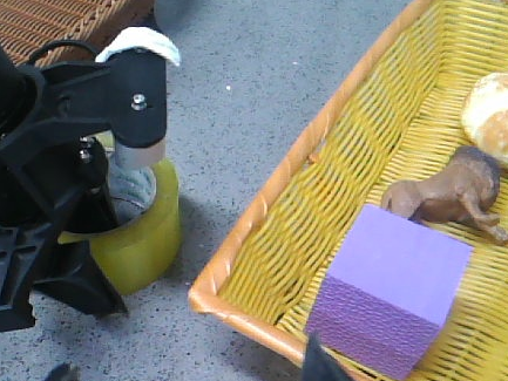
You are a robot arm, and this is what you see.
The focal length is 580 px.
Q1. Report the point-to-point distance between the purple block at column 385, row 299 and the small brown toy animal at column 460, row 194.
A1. 14.0cm.

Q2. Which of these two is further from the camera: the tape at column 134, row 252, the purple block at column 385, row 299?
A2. The tape.

